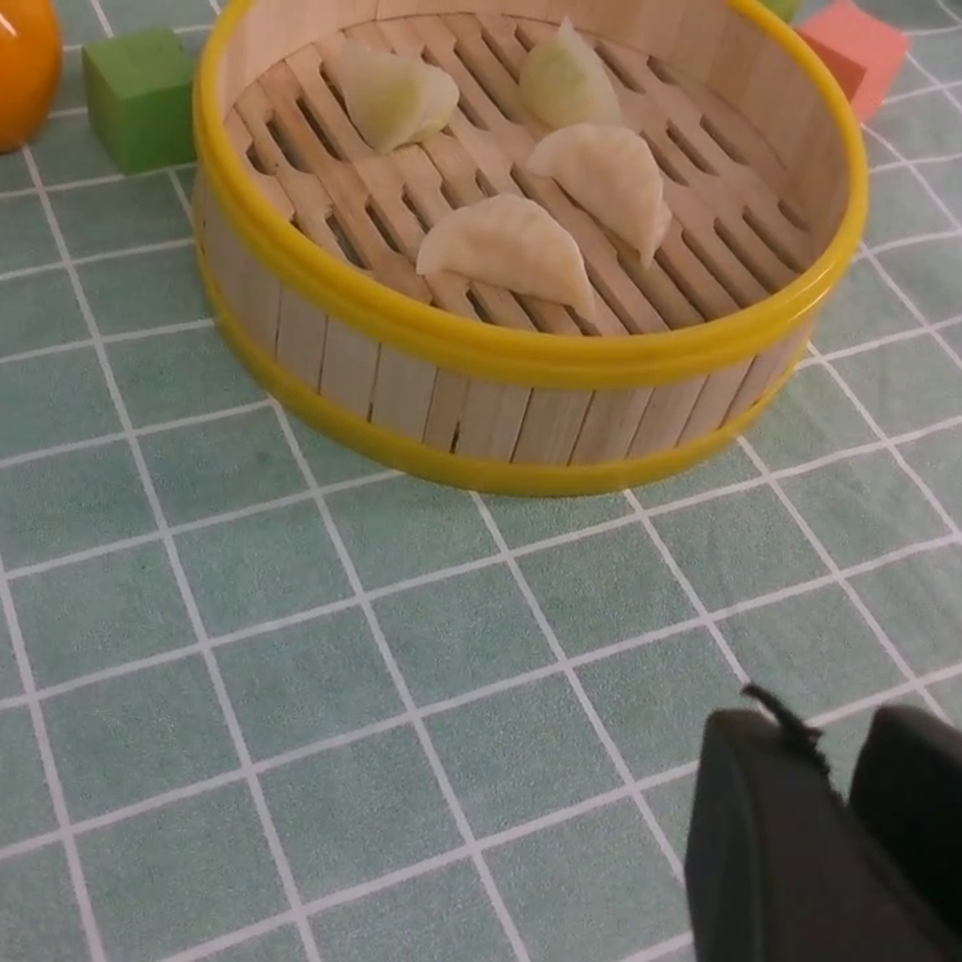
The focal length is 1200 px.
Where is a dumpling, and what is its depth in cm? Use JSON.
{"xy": [499, 242], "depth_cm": 37.7}
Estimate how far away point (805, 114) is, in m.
0.417
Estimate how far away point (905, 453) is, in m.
0.411
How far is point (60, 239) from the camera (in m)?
0.428
